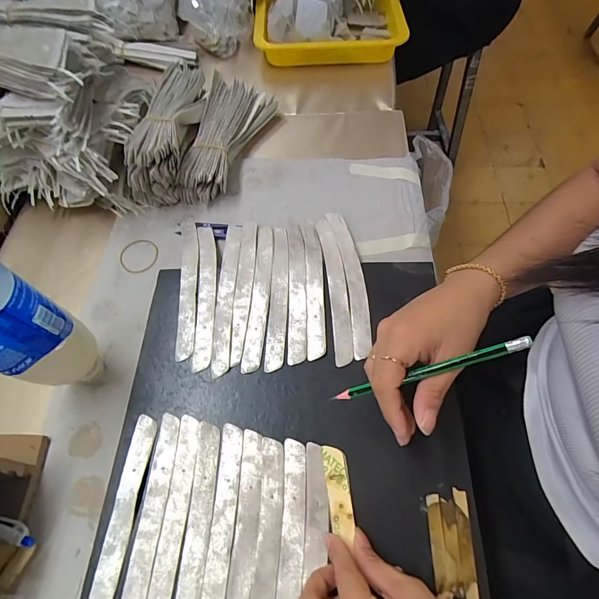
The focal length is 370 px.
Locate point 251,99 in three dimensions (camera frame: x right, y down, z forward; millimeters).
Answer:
(-70, -290, 542)

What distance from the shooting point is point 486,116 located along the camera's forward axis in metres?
1.61

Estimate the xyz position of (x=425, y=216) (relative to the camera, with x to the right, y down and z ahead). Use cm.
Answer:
(15.8, -10.4, 46.7)

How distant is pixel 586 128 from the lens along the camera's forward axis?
5.161ft

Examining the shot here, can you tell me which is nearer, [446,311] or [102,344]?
[446,311]

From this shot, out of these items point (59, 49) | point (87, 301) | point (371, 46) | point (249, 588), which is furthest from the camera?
point (371, 46)

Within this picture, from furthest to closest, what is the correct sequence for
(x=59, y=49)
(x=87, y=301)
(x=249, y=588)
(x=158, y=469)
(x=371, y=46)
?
(x=371, y=46)
(x=87, y=301)
(x=59, y=49)
(x=158, y=469)
(x=249, y=588)

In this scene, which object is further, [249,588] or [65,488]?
[65,488]

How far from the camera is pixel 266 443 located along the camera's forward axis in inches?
12.86

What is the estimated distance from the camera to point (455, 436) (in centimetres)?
32.1

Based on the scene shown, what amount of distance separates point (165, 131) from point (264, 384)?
1.056 feet

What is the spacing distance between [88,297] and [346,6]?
2.230ft

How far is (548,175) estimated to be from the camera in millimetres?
1457

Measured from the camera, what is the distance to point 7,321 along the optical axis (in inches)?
10.02

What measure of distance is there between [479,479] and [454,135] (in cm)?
127.7

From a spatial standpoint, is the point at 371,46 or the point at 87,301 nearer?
the point at 87,301

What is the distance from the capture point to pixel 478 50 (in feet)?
3.46

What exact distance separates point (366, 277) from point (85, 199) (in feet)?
1.17

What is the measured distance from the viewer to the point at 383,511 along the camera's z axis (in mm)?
301

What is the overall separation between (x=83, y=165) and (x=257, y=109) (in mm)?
249

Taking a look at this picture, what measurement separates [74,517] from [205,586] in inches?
5.39

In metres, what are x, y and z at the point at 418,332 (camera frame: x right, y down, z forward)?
(0.087, 0.024, 0.273)

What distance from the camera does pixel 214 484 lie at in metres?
0.31
